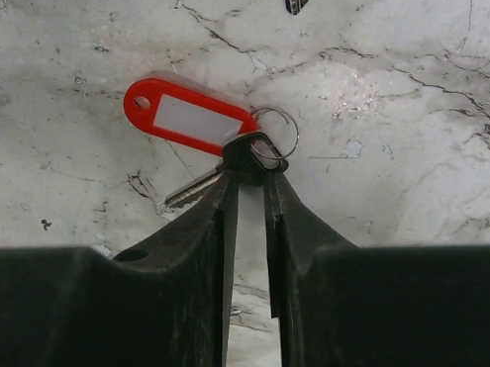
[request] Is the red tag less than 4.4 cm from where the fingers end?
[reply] Yes.
